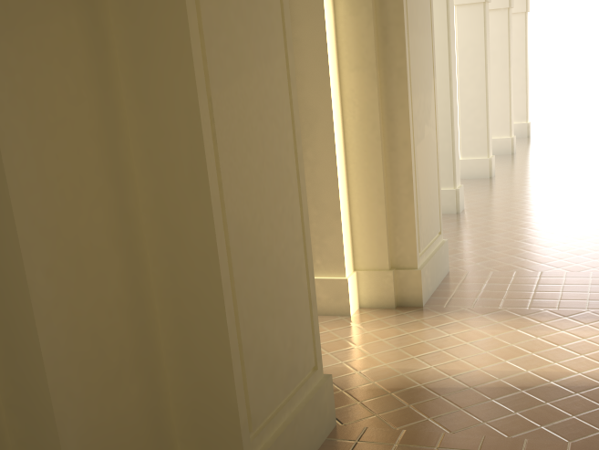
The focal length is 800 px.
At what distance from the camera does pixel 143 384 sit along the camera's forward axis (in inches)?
178

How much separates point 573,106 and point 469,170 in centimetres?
1879

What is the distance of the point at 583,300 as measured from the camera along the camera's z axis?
846cm

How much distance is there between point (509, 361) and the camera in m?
7.00

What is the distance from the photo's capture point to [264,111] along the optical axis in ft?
16.6

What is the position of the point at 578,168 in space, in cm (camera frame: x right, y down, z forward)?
(611, -123, 1744)

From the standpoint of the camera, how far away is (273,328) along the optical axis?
5.13m

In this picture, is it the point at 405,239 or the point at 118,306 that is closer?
the point at 118,306

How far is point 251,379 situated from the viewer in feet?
15.8

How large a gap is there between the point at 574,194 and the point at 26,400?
12430 millimetres

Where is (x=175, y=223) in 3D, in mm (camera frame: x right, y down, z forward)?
(-689, -6, 4510)

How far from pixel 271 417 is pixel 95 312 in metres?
1.52

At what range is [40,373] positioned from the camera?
379cm

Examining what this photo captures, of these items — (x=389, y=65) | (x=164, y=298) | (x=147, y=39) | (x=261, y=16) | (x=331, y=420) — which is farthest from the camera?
(x=389, y=65)

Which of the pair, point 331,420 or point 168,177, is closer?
point 168,177

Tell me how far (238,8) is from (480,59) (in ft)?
42.5

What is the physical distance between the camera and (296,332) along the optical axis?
5489 mm

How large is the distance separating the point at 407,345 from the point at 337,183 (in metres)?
1.91

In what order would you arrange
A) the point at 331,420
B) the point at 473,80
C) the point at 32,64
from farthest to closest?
the point at 473,80 → the point at 331,420 → the point at 32,64

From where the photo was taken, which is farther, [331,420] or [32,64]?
[331,420]

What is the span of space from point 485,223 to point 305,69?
5530 mm

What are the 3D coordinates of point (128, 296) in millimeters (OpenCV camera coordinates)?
(-942, 394, 4427)

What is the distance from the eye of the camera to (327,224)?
863cm
